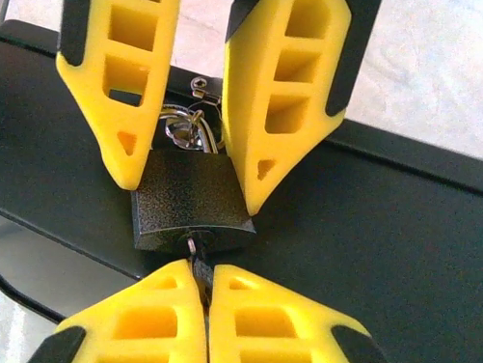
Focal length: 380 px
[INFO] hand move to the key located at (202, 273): left: 0cm, up: 1cm, back: 0cm
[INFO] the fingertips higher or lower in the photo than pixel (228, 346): higher
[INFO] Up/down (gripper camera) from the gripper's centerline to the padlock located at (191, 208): up
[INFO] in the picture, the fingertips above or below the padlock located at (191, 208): below
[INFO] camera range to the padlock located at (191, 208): 10cm
